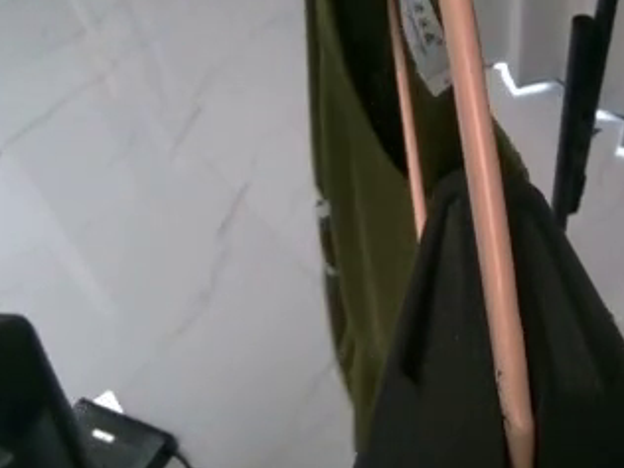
Tell me the distance between the surface at column 204, row 220 and the surface at column 182, row 81. Round it.
2 ft
How far into the scene is the surface at column 182, row 81, counting from the camera? Round it.
7 ft
please estimate depth for the surface at column 599, row 245
Round it.
4 ft
Using depth, how far is the surface at column 522, row 30 from the surface at column 599, row 245? Round it.
2 ft
How far apart, point to point, are the surface at column 303, row 463 and the surface at column 91, row 338? Round it.
2 ft
Is the camera closer to the surface at column 204, row 220 than to the surface at column 303, row 463? (Y/N)
N
camera to the surface at column 522, row 30 distance pls
Round it.
5 ft
